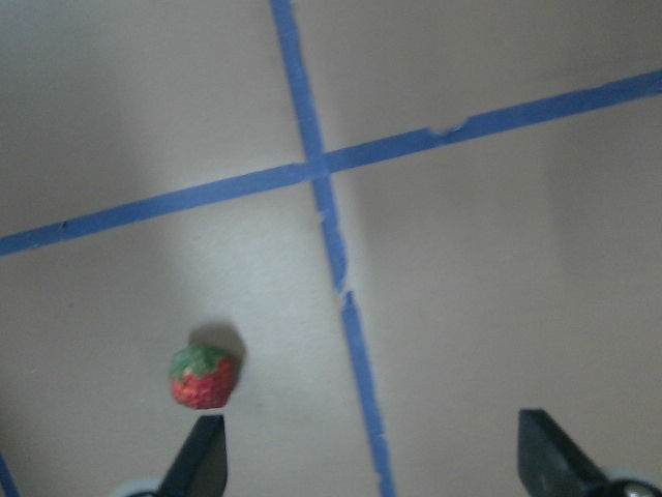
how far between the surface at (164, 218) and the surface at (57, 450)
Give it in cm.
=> 16.7 cm
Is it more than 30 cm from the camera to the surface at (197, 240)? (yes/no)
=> no
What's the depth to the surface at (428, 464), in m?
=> 0.265 m
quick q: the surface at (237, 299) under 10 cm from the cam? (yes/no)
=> no
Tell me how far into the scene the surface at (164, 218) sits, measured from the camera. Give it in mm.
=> 244 mm
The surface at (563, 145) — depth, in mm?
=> 214 mm
